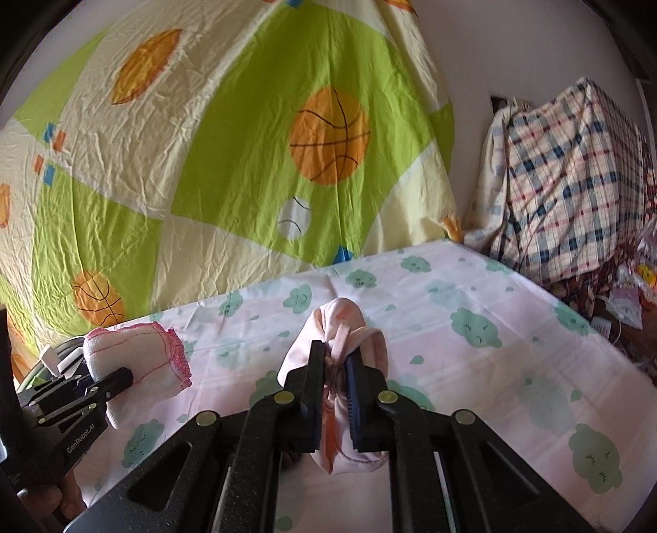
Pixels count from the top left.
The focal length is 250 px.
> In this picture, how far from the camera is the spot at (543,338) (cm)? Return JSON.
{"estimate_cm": 17.3}
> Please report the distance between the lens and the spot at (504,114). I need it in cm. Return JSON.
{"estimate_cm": 34.5}
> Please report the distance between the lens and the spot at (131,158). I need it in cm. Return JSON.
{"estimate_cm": 29.4}
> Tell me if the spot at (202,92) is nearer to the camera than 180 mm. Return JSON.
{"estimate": false}
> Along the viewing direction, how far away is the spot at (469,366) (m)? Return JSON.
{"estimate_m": 0.181}
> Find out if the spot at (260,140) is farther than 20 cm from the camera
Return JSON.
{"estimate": true}
